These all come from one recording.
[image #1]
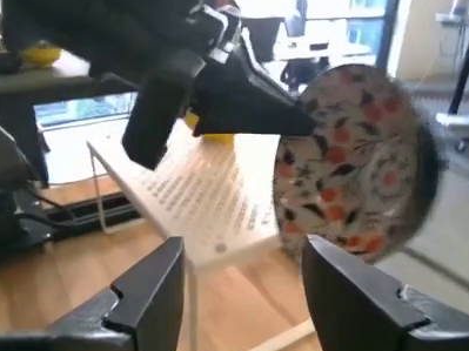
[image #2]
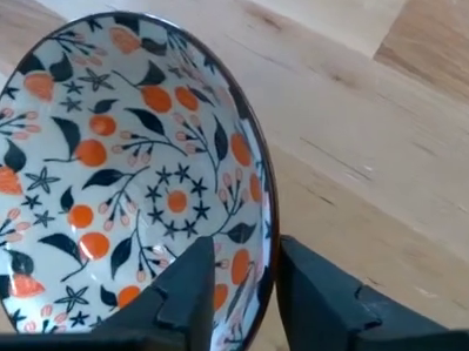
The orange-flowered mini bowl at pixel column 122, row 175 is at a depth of 6.0 inches.
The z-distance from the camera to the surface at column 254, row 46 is 6.1 inches.
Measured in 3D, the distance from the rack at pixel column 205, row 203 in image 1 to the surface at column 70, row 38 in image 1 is 7.7 inches.
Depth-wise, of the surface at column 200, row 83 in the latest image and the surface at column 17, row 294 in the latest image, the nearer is the surface at column 200, row 83 in the latest image.
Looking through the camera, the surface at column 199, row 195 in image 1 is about 15.1 inches away.
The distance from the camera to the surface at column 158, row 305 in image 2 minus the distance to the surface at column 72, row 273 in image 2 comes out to -3.2 inches.
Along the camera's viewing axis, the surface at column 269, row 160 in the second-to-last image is 18.4 inches out.
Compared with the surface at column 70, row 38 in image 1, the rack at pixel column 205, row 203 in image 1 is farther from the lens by 5.8 inches.
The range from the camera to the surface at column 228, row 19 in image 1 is 11.4 inches.
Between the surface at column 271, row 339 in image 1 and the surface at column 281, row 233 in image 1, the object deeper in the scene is the surface at column 271, row 339 in image 1.
